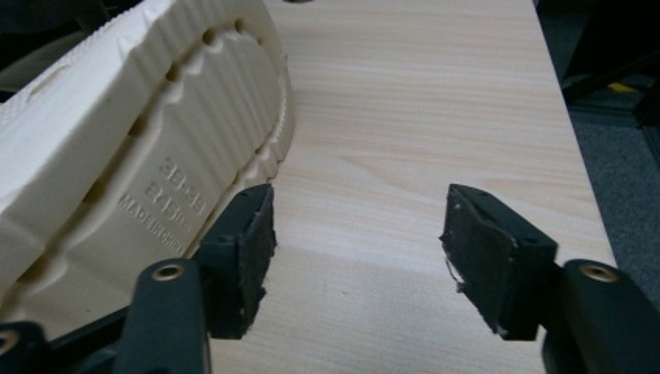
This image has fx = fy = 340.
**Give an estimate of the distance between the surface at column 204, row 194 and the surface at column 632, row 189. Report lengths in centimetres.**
124.6cm

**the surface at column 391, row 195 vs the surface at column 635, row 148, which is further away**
the surface at column 635, row 148

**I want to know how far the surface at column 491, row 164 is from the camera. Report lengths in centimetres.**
20.7cm

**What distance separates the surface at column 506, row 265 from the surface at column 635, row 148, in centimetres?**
138.1cm

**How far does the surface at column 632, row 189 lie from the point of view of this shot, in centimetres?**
97.5cm

